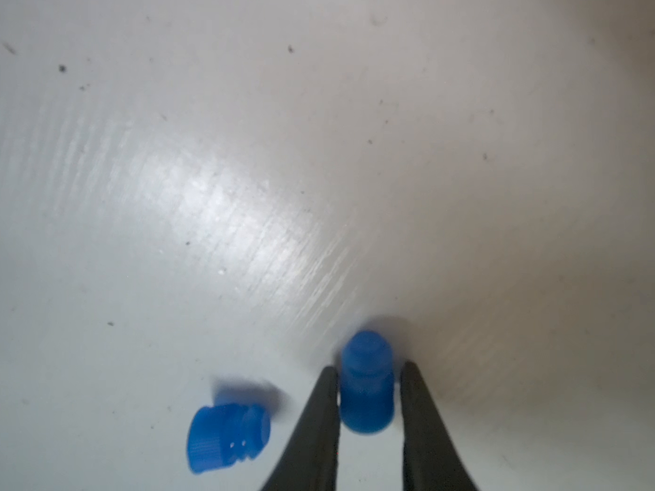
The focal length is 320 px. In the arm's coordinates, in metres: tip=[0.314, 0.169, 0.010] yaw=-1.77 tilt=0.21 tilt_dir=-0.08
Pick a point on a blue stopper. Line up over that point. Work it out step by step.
Blue stopper: at (230, 429)
Going straight down, the gripper lands at: (363, 385)
Gap right in the picture ≈ -0.040 m
Gap up in the picture ≈ -0.011 m
Picture right, in the arm's axes = (cos(yaw), sin(yaw)) = (cos(-1.77), sin(-1.77)) = (-0.198, -0.980)
Picture up, in the arm's axes = (-sin(yaw), cos(yaw)) = (0.980, -0.198)
Move = gap right × picture right + gap up × picture up = -0.040 × (-0.198, -0.980) + (-0.011) × (0.980, -0.198) = (-0.003, 0.041) m
New position = tip + move = (0.314, 0.169) + (-0.003, 0.041) = (0.311, 0.210) m
Distance to move = √((-0.003)² + 0.041²) = 0.041 m
Lined up to begin with (within 0.02 m)? 0.041 ≥ 0.02, so no
